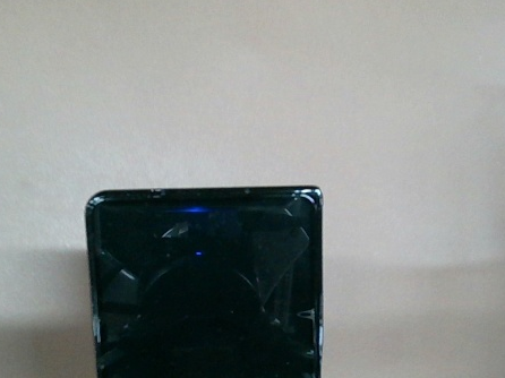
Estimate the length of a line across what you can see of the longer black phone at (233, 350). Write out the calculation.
Actual span ≈ 6.9 cm
Endpoints: (96, 350), (321, 350)
Span in the image = 321 − 96 = 225 px
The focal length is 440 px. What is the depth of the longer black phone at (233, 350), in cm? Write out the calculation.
Depth = focal length × actual span ÷ span in the image = 440 × 6.9 ÷ 225 = 13.5 cm
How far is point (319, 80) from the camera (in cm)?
28.4
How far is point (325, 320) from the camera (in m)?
0.272
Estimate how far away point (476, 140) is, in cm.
33.2
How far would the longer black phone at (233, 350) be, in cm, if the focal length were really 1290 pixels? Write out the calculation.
Depth = focal length × actual span ÷ span in the image = 1290 × 6.9 ÷ 225 = 39.6 cm
